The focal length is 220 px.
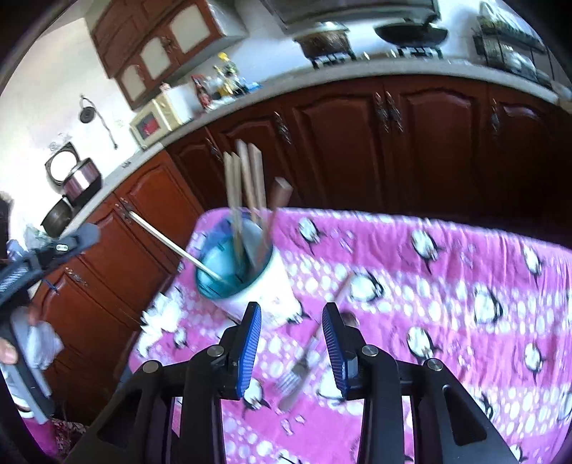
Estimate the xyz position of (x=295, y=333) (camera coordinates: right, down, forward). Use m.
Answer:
(0.011, 0.115, 0.302)

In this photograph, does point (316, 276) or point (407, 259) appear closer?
point (407, 259)

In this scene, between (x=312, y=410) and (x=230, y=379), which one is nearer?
(x=230, y=379)

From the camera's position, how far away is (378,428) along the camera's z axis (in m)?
0.042

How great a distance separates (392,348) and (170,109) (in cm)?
158.3

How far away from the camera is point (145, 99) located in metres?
1.121

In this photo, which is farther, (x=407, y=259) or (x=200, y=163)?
(x=200, y=163)

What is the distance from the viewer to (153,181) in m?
1.050

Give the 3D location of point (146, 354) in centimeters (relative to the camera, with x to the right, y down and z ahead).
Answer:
(-28.6, 20.4, 34.5)

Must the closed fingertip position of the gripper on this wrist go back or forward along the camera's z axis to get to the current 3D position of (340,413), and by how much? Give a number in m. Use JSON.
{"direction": "forward", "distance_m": 0.075}

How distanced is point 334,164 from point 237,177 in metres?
0.693

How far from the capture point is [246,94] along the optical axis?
2.318ft

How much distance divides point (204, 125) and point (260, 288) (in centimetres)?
98.9

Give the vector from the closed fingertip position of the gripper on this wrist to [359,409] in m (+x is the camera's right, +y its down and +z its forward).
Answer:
(0.082, 0.145, 0.071)

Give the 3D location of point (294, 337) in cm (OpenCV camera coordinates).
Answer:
(0.9, 11.9, 29.8)

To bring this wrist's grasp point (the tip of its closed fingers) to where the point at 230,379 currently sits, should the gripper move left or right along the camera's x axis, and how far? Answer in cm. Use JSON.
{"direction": "left", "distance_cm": 2.0}

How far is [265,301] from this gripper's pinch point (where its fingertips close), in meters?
0.143

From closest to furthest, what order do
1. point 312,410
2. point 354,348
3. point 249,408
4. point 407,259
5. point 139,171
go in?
point 354,348 < point 312,410 < point 249,408 < point 407,259 < point 139,171

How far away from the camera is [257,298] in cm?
25.6

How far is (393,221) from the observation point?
306mm

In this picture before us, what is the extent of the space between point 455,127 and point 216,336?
0.933 meters

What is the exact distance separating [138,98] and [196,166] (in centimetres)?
93.4

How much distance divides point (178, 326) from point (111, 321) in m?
0.920

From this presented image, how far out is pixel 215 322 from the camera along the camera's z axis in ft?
1.187

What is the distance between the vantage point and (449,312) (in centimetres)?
23.0

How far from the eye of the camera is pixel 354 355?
7.7 cm

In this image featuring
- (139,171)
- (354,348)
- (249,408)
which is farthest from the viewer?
(139,171)
